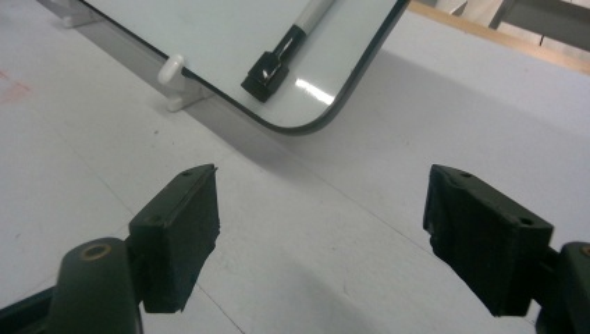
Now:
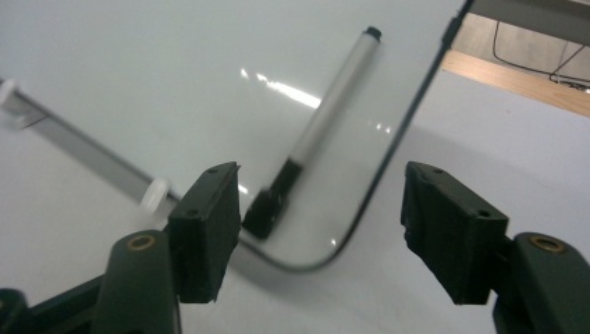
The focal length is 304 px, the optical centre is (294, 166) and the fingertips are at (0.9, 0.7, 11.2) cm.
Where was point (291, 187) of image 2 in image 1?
[292, 57]
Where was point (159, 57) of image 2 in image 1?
out of view
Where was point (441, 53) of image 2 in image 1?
out of view
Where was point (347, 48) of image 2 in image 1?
out of view
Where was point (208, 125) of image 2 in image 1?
[224, 10]
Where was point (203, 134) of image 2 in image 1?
[220, 17]
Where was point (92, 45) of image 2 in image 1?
out of view
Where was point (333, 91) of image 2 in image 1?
out of view
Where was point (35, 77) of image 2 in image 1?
out of view
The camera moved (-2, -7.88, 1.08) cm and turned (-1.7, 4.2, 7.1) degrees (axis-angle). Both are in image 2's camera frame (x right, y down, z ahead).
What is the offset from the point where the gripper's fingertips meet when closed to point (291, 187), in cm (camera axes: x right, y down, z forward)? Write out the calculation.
Same point in image 1: (292, 57)
Lens distortion: small
With the camera's turn undone = (292, 57) rotated by (1.7, -4.2, -7.1) degrees = (255, 49)
Shift in y = 49 - 187 = -138 px
Pixels from centre = 49 - 166 = -117 px
Depth = (focal length · move down - pixels from centre · move ahead) / shift = (304 · (-7.88) - (-117) · 1.08) / (-138) = (-2395.52 - (-126.36)) / (-138) = -2269.16 / (-138) = 16.4 cm
Right of the camera = (x - centre x) · depth / focal length = (291 - 294) · 16.4 / 304 = -0.2 cm
Down from the camera = (y - centre y) · depth / focal length = (187 - 166) · 16.4 / 304 = 1.1 cm
Offset = (right, down, depth) - fingertips = (-0.2, 1.1, 16.4) - (0.9, 0.7, 11.2) = (-1.1, 0.4, 5.2) cm
Is that point where the fingertips would close? no
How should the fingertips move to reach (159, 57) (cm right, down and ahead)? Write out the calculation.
Same point in image 1: out of view, so can't triangulate
Depth by eye ≈ 19.5 cm
Right of the camera ≈ -8.8 cm
Down from the camera ≈ -7.1 cm
Offset = (right, down, depth) - fingertips = (-8.8, -7.1, 19.5) - (0.9, 0.7, 11.2) = (-9.7, -7.8, 8.3) cm
Is that point where the fingertips would close? no
